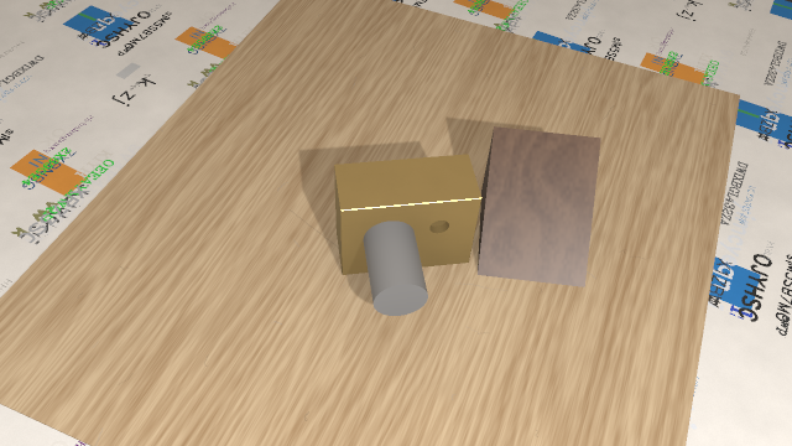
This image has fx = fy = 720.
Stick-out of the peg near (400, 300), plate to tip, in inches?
1.9
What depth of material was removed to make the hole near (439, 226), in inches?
0.2
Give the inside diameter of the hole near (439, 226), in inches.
0.5
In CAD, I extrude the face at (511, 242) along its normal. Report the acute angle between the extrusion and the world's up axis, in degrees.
39
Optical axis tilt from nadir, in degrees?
40
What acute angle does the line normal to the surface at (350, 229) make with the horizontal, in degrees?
0
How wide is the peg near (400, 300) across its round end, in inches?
1.3
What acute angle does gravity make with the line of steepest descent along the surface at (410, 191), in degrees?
90
